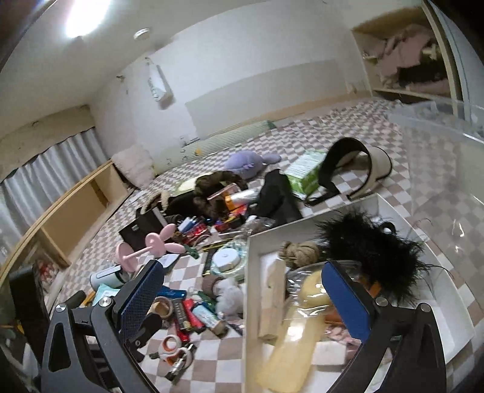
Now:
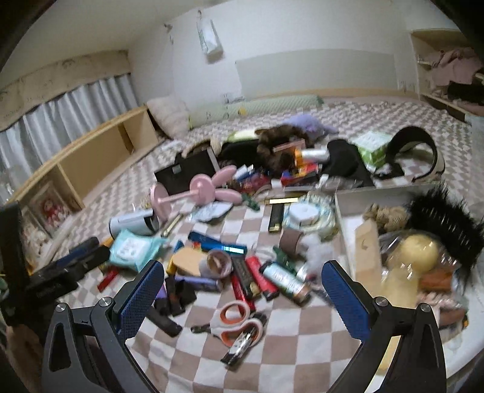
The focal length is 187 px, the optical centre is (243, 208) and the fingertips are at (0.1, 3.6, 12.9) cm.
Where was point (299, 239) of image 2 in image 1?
[214, 285]
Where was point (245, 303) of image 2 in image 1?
[176, 336]
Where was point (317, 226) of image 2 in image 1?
[237, 268]
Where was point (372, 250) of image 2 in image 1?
[273, 290]
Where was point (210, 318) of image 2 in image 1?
[158, 347]
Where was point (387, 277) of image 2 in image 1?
[288, 313]
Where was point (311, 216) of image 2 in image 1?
[228, 262]
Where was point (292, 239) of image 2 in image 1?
[209, 285]
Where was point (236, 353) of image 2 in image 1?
[172, 371]
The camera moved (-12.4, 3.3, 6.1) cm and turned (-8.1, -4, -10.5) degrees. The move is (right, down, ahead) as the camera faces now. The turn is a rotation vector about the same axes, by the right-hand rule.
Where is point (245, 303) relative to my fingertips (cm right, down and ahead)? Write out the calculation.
Same point in image 1: (176, 336)
Lens distortion: too large to triangulate
Depth: about 21.7 cm
Right of the camera: about 0.2 cm
Down from the camera: about 12.2 cm
Offset = (right, down, depth) - fingertips = (0.2, 12.2, 21.7) - (0.1, 3.6, 12.9) = (0.1, 8.6, 8.8) cm
Between the fingers? no
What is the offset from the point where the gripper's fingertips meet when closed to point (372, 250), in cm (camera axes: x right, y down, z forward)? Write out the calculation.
Same point in image 1: (273, 290)
Lens distortion: too large to triangulate
Depth: about 19.4 cm
Right of the camera: about 16.5 cm
Down from the camera: about 5.5 cm
Offset = (right, down, depth) - fingertips = (16.5, 5.5, 19.4) - (0.1, 3.6, 12.9) = (16.4, 1.9, 6.5) cm
Between the fingers? no
